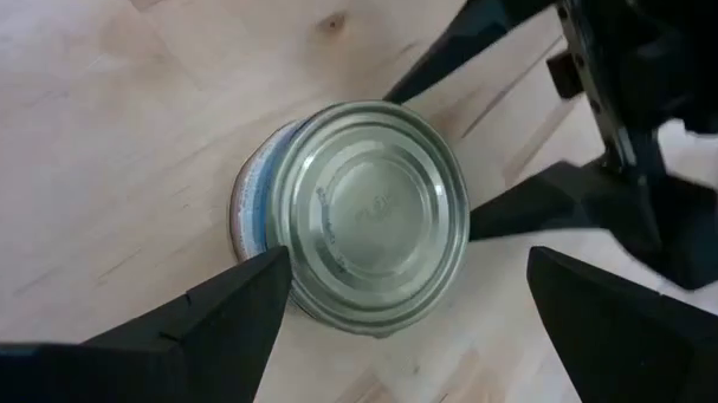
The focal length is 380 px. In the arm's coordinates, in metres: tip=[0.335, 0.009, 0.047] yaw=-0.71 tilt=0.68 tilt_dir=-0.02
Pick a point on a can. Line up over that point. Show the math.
Can: pixel (362, 214)
Spot straight below the gripper: (376, 255)
Gap right in the image ≈ -0.005 m
Gap up in the image ≈ 0.014 m
Image right, in the arm's axes = (cos(yaw), sin(yaw)) = (cos(-0.71), sin(-0.71)) = (0.758, -0.652)
Image up, in the arm's axes = (-sin(yaw), cos(yaw)) = (0.652, 0.758)
Move = gap right × image right + gap up × image up = -0.005 × (0.758, -0.652) + 0.014 × (0.652, 0.758) = (0.005, 0.014) m
Goal = tip + move = (0.335, 0.009) + (0.005, 0.014) = (0.340, 0.023) m
Length of the move = √(0.005² + 0.014²) = 0.015 m
Already lined up (within 0.02 m)? 0.015 < 0.02, so yes
